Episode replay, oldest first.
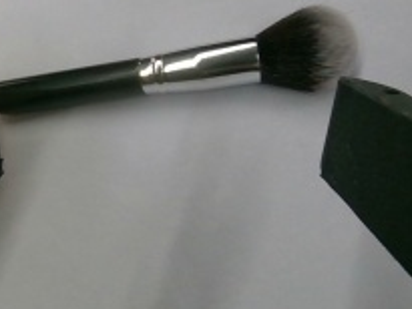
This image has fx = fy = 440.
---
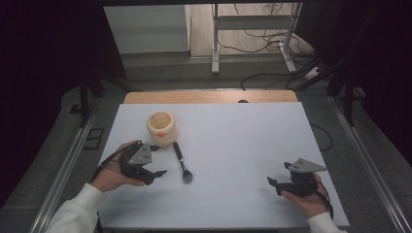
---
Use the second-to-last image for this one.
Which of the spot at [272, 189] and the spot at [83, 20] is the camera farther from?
The spot at [83, 20].
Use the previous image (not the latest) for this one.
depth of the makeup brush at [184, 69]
189 millimeters.
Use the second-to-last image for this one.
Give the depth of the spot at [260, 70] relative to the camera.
187 millimeters.
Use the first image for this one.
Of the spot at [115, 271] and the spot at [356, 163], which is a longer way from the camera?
The spot at [115, 271].
